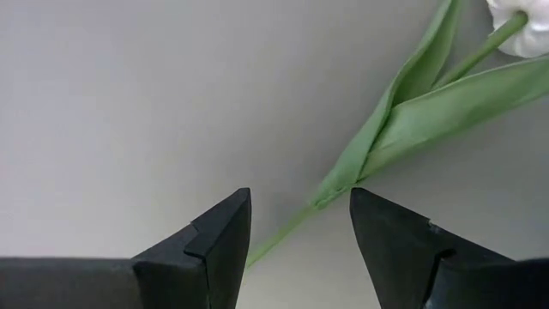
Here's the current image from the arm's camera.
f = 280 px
Q: According to the camera on the gripper, do we move up or down to point at the green leaf at pixel 431,117?
A) up
B) down
A: A)
Q: do i go right to grab the green leaf at pixel 431,117?
A) Yes
B) No
A: A)
